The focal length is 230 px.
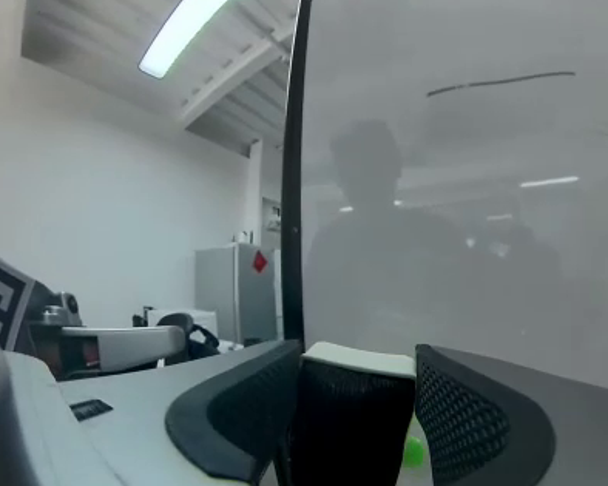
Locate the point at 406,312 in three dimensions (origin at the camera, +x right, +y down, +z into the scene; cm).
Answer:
(6.5, 4.7, 14.0)

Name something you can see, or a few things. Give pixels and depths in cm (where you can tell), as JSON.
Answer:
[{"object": "eraser", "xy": [349, 451]}, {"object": "whiteboard", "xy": [562, 232], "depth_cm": 8.6}]

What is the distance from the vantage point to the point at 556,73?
0.268 feet

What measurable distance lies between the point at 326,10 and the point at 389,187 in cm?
27.7

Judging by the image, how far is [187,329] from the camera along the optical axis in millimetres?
677

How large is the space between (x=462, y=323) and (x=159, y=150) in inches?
104.80

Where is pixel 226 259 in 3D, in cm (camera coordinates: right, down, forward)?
(-67.6, 14.9, 205.7)

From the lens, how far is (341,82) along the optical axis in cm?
19.1

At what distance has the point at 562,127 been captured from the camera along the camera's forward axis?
84 millimetres

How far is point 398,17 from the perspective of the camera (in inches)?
6.43

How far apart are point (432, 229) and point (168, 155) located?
8.616 ft

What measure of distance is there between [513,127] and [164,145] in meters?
2.689

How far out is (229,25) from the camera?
1.345 meters

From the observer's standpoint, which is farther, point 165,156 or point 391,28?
point 165,156

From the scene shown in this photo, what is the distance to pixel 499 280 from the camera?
4.27 inches

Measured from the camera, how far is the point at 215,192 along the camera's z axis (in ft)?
8.269

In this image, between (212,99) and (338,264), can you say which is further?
(212,99)

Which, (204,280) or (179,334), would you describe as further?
(204,280)
